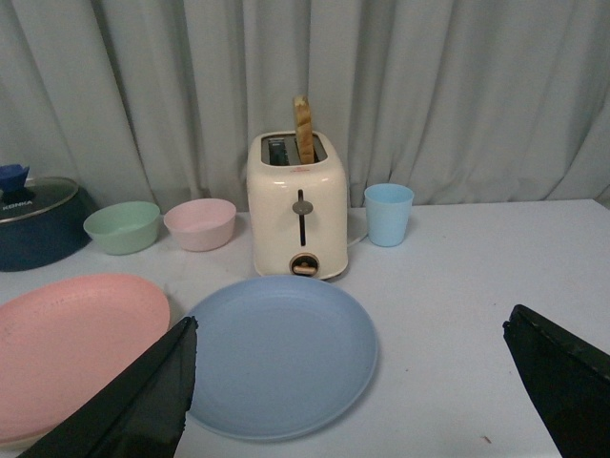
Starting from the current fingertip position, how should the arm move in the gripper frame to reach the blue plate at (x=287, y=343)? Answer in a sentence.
The TCP reaches the blue plate after a tool-frame translation of 3.0 cm left, 26.2 cm down and 24.1 cm forward.
